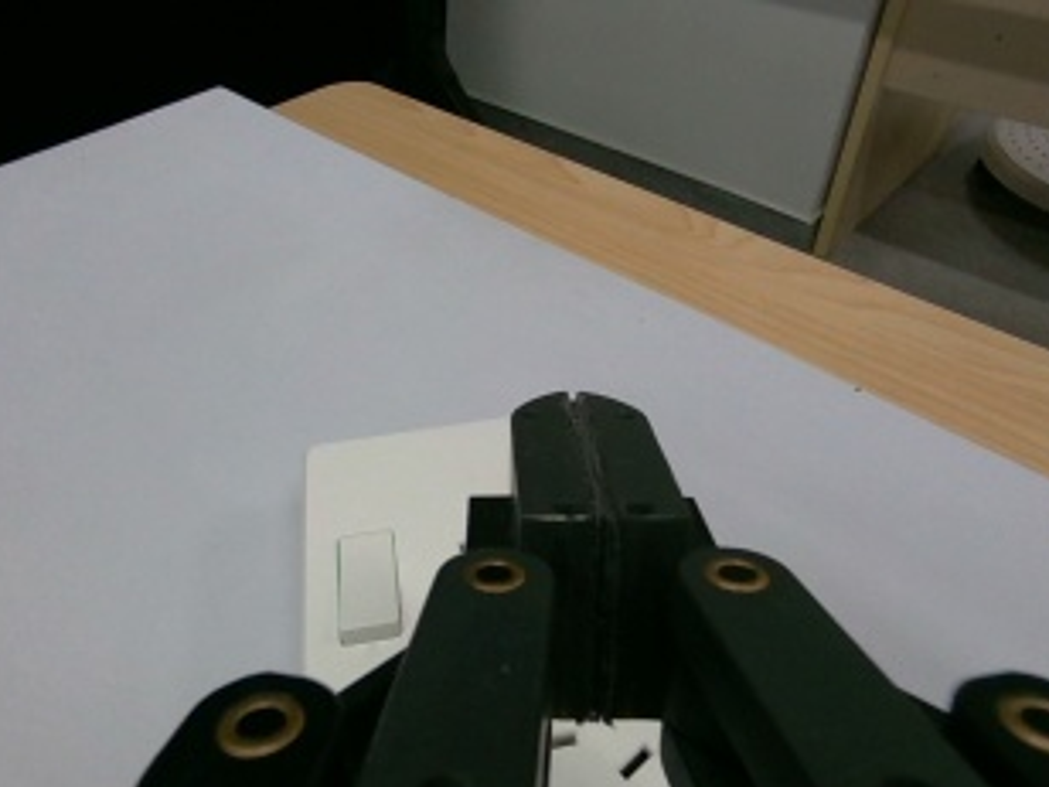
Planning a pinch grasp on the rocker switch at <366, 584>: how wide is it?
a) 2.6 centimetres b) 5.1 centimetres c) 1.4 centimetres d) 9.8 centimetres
c
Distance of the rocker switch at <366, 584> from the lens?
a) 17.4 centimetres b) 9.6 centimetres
a
